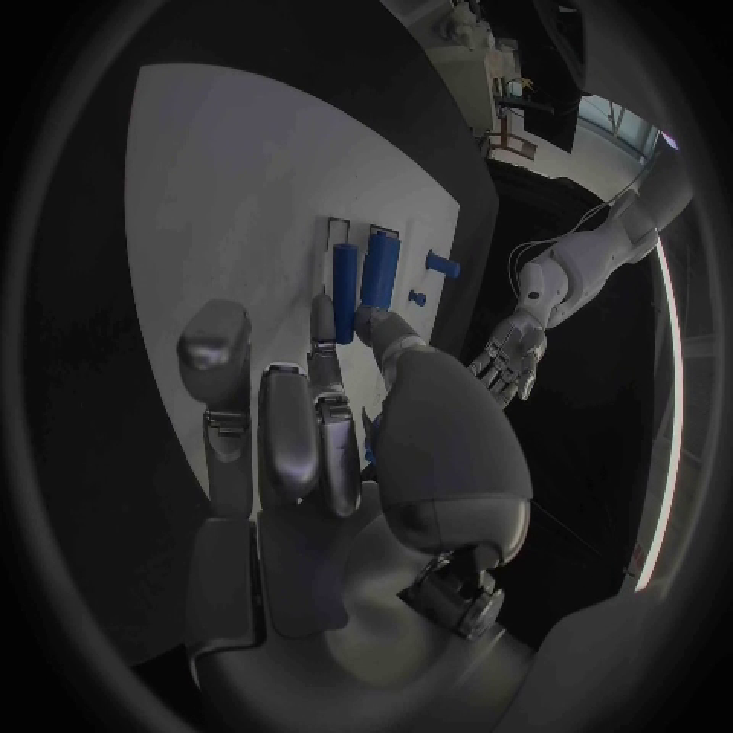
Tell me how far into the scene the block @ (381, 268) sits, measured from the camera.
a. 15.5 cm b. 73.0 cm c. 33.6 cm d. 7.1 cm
a. 15.5 cm
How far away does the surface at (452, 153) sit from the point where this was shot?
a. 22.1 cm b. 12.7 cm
a. 22.1 cm
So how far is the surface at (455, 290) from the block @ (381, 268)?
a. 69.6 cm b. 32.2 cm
b. 32.2 cm
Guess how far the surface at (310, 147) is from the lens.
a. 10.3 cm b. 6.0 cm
a. 10.3 cm
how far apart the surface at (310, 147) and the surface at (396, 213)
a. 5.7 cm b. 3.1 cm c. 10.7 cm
c. 10.7 cm
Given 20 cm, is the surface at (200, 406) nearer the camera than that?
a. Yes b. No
a. Yes
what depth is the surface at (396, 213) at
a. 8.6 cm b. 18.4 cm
b. 18.4 cm
